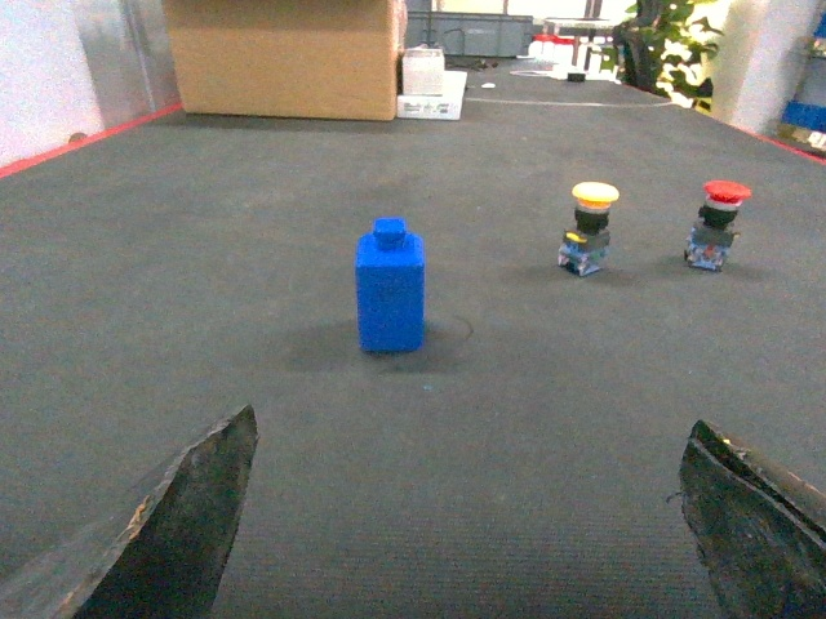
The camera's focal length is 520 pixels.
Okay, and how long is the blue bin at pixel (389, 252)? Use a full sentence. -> The physical length of the blue bin at pixel (389, 252) comes to roughly 0.096 m.
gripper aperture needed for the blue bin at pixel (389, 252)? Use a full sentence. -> The width across the blue bin at pixel (389, 252) works out to 0.046 m.
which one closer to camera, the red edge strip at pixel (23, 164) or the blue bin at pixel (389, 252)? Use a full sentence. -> Of the red edge strip at pixel (23, 164) and the blue bin at pixel (389, 252), the shallower in depth is the blue bin.
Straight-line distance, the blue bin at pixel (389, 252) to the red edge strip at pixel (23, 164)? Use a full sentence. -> Taking depth into account, the blue bin at pixel (389, 252) and the red edge strip at pixel (23, 164) are 0.766 m apart.
